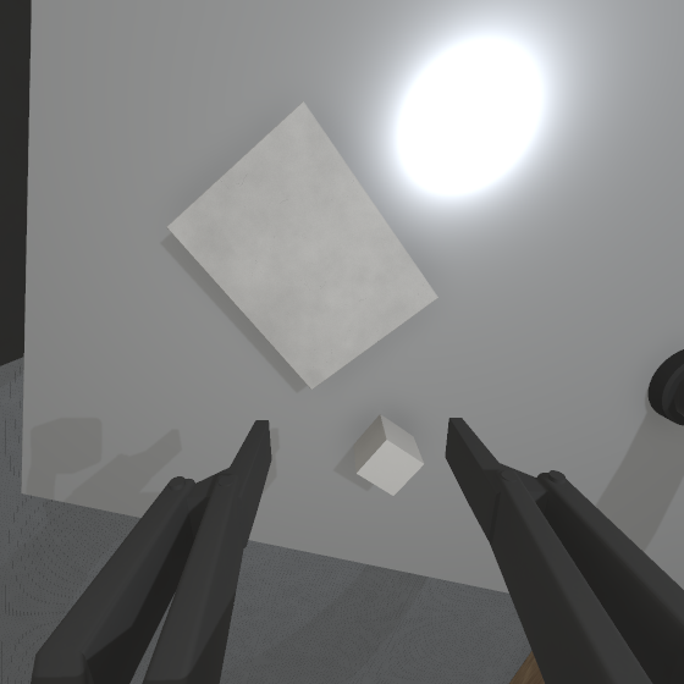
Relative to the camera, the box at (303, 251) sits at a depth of 28.9 centimeters.
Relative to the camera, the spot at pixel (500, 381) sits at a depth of 37.2 centimeters.
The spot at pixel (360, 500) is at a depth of 41.7 centimeters.
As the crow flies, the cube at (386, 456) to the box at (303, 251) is 21.5 centimeters.
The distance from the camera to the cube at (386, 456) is 33.9 centimeters.
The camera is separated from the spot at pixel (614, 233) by 32.7 centimeters.
